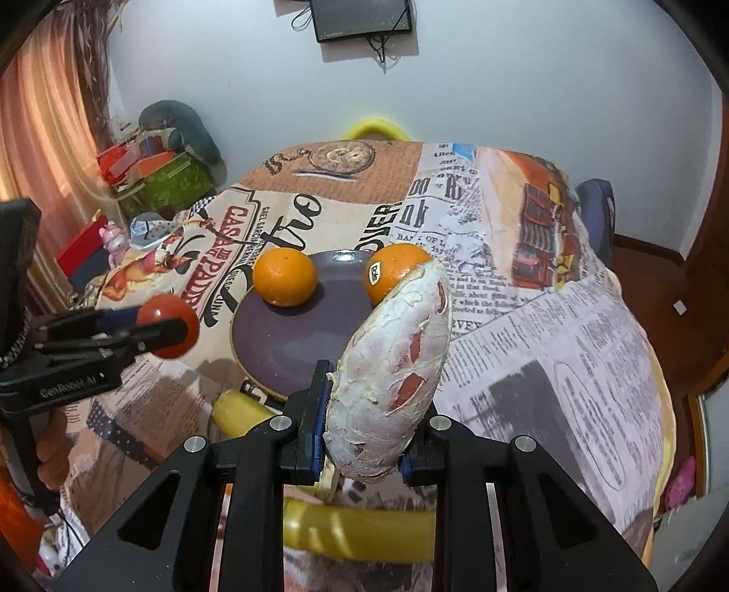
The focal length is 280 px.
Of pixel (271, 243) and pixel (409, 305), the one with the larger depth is pixel (271, 243).
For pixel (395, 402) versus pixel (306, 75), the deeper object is pixel (306, 75).
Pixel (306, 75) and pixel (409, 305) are one thousand three hundred eighty-one millimetres apart.
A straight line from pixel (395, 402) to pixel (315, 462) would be twenty-eight millimetres long.
